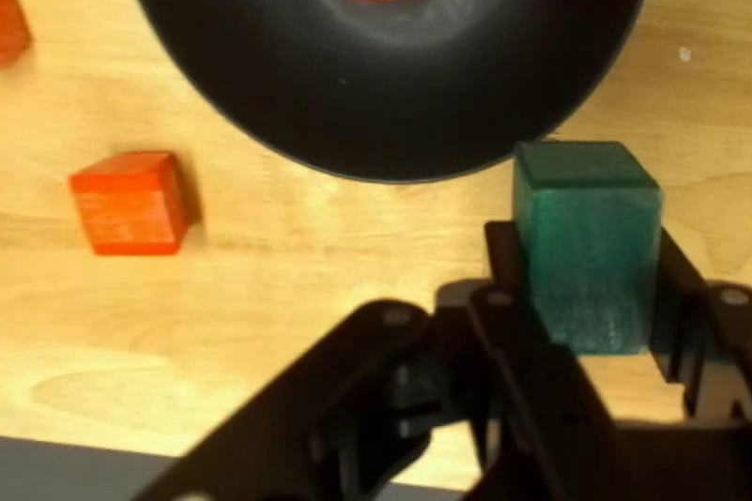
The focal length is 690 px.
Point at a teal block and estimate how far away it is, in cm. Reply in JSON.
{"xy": [590, 250], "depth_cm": 14.2}
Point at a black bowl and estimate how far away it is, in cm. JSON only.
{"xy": [393, 101], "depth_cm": 28.3}
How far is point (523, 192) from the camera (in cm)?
15.1
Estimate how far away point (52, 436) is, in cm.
40.1
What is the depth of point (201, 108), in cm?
31.1
